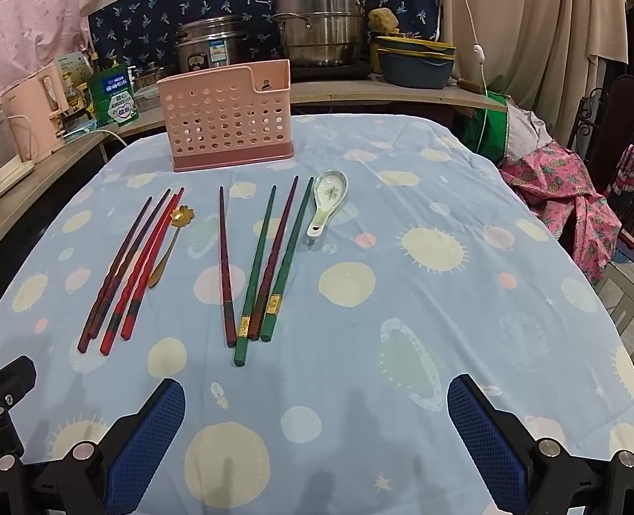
**Question:** What's the distance to the point at (487,214) from the camera position?
[A] 336 mm [B] 598 mm [C] 1903 mm [D] 1067 mm
**Answer:** [A]

**Question:** Depth estimate for the point at (428,446), please.
[A] 158 mm [B] 270 mm [C] 464 mm [D] 92 mm
**Answer:** [A]

**Question:** 500 mm — is the tabletop near (420,316) closer than that to the camera?
[A] Yes [B] No
**Answer:** [A]

**Question:** Give me the depth of the point at (420,347).
[A] 50 mm [B] 25 mm [C] 103 mm [D] 212 mm
**Answer:** [D]

